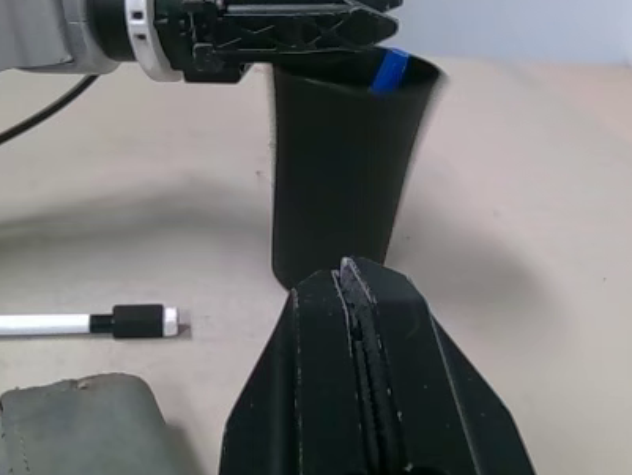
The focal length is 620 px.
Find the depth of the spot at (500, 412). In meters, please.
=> Around 0.068 metres.
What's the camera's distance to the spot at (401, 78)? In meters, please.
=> About 0.263 metres from the camera.
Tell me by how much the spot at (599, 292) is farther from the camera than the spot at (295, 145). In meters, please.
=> Estimated 0.070 metres.
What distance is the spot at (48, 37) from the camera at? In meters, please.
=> It's roughly 0.273 metres from the lens.
